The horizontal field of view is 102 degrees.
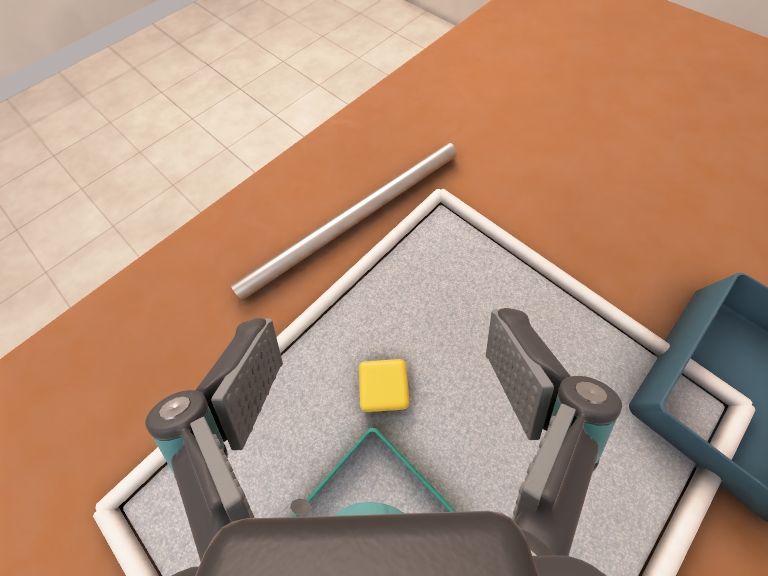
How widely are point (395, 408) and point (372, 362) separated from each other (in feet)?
0.159

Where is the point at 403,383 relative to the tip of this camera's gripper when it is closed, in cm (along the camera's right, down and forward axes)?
(2.0, 7.1, 17.1)

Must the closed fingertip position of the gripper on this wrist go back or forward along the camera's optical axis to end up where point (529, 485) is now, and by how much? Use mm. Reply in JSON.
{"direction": "back", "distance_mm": 68}

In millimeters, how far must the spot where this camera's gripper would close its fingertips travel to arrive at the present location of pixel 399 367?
186

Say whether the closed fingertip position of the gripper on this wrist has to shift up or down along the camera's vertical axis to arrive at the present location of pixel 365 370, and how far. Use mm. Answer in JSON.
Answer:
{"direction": "down", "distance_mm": 60}

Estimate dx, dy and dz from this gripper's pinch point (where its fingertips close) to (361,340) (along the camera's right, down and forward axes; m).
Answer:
(-0.024, 0.035, 0.206)

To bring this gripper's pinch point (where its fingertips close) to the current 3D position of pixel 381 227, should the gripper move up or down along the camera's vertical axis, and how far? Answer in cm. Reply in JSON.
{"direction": "up", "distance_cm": 10.1}

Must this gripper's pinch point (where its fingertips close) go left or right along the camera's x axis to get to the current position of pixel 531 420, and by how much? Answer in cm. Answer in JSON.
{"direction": "right", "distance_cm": 4.7}

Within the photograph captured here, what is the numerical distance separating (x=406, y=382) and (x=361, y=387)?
44 mm

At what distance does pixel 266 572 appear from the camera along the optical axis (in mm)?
28

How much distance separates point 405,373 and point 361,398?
0.049 m

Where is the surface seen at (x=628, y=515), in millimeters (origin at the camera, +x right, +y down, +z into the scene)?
(214, 199, 275)

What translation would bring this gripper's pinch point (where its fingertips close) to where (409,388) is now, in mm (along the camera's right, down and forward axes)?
(27, 80, 186)

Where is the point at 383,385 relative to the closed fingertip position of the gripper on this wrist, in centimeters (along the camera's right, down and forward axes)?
(0.0, 7.3, 17.0)

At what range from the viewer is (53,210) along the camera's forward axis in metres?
1.397

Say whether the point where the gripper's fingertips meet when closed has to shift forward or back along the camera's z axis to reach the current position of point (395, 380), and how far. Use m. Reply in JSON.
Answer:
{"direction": "forward", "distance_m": 0.172}

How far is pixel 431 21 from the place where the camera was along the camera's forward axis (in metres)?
1.861

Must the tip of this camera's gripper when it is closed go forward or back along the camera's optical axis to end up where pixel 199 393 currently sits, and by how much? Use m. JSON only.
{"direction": "back", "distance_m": 0.041}

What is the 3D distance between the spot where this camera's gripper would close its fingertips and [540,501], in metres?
0.080

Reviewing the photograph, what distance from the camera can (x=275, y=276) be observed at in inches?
14.66
